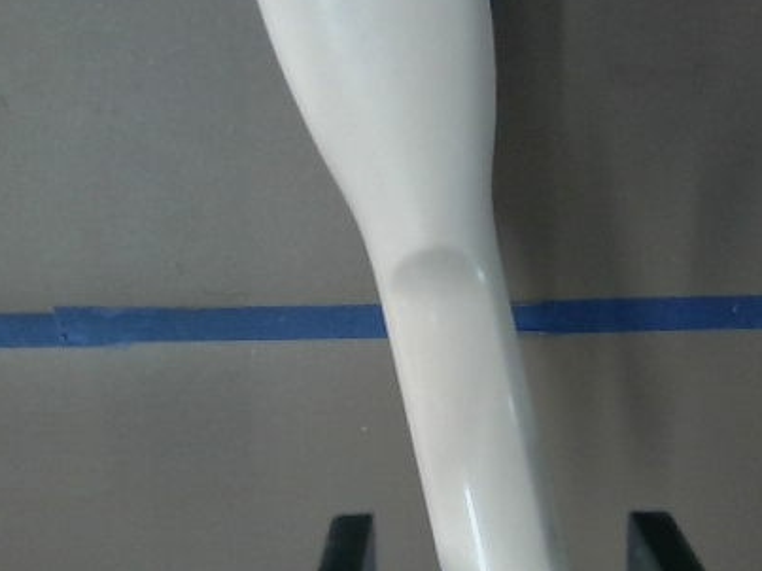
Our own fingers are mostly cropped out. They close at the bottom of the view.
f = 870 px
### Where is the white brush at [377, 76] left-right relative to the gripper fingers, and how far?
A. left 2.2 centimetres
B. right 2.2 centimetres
A. left 2.2 centimetres

